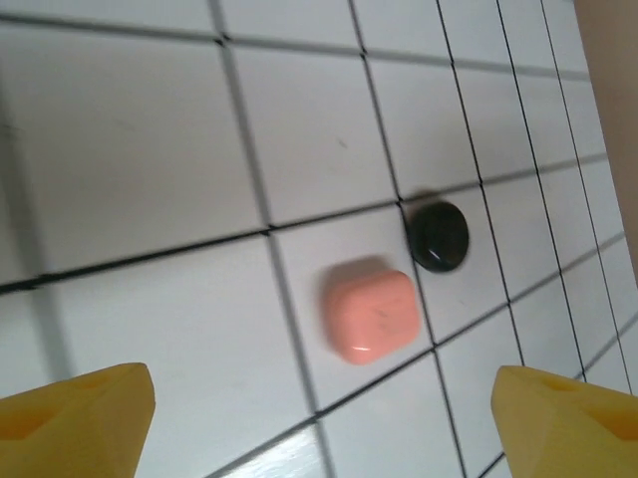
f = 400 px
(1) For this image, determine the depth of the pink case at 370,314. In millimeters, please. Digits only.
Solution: 207
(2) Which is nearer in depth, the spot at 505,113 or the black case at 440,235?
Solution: black case at 440,235
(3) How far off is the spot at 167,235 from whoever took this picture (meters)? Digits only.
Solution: 0.173
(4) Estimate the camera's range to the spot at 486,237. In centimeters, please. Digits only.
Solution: 31.4
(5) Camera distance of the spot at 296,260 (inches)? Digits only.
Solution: 8.3
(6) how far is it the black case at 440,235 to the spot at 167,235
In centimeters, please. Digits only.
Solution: 16.3
